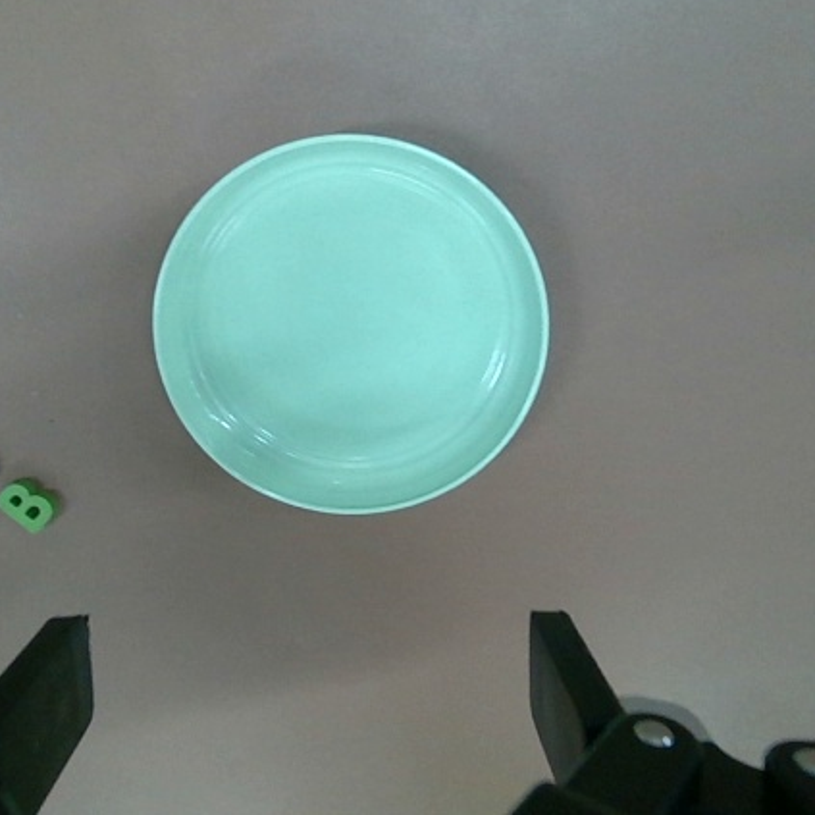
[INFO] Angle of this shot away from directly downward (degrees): 23
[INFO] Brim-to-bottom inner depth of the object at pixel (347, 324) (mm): 23
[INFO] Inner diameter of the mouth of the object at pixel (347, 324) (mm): 189
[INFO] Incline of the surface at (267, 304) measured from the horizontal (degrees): 2
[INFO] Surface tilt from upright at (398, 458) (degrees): 65
